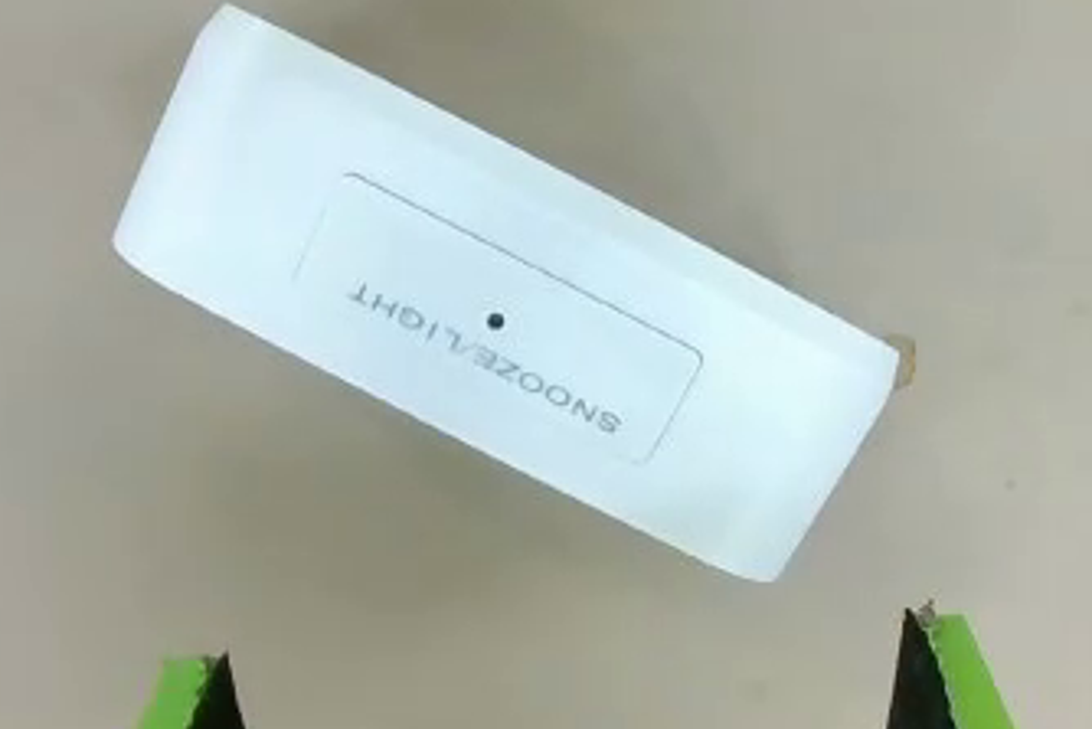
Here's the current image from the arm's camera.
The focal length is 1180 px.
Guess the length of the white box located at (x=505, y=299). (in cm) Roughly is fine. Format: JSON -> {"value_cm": 13}
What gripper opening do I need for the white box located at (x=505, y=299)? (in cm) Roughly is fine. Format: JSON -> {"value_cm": 5}
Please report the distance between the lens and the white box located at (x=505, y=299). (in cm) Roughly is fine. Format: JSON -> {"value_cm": 19}
